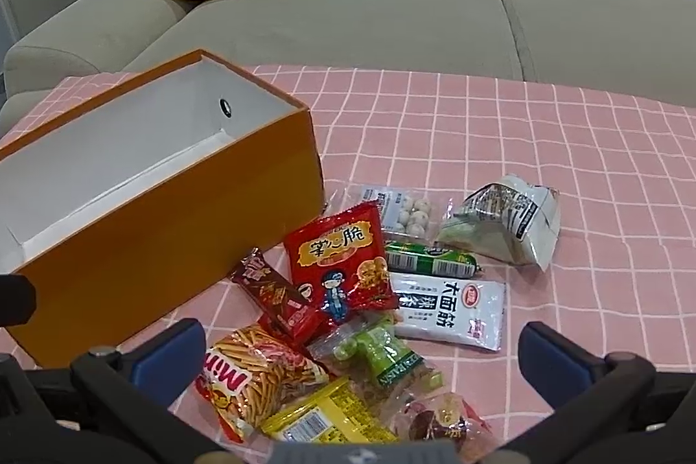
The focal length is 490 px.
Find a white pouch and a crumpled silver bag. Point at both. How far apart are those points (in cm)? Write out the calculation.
White pouch: pixel (452, 303), depth ≈ 35.7 cm
Crumpled silver bag: pixel (503, 219), depth ≈ 37.2 cm
Offset in the image plane ≈ 7.6 cm
Depth offset = 37.2 - 35.7 = 1.5 cm
Straight-line distance = sqrt(offset in the image plane^2 + depth offset^2) = sqrt(7.6^2 + 1.5^2) = 7.7 cm
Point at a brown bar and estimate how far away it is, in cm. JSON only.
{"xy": [276, 295], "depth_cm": 34.7}
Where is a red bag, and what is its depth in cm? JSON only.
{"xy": [340, 267], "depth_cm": 36.3}
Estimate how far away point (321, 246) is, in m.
0.387
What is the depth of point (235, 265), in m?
0.406
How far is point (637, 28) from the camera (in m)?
0.755
